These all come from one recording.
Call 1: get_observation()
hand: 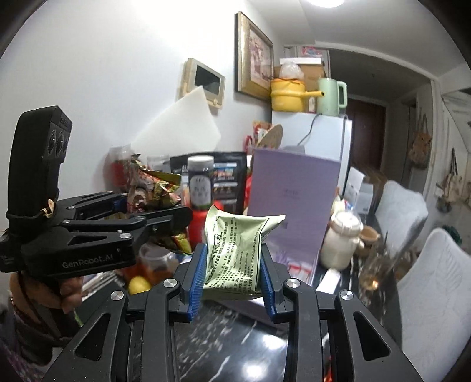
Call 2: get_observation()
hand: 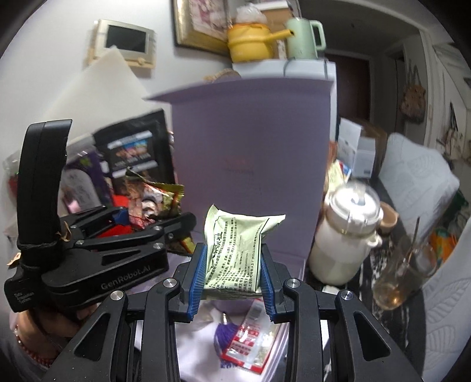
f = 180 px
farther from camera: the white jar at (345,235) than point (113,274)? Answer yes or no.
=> Yes.
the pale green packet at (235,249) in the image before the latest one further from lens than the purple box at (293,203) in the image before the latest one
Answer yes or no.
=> No.
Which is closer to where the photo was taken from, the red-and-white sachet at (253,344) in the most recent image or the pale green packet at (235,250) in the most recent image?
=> That's the pale green packet.
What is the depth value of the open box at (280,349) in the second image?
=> 15.4 centimetres from the camera.
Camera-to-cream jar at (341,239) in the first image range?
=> Roughly 37.4 centimetres from the viewpoint.
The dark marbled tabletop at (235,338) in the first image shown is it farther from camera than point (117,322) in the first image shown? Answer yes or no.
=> Yes.
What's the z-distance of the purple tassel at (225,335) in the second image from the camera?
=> 20.0 centimetres.
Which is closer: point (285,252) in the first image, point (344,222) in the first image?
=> Going with point (344,222) in the first image.
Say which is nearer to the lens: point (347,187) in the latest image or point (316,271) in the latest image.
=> Point (347,187) in the latest image is in front.
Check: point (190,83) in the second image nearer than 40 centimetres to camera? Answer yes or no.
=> No.
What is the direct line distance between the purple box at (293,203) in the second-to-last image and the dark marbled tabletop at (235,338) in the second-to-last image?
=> Around 33.2 centimetres.
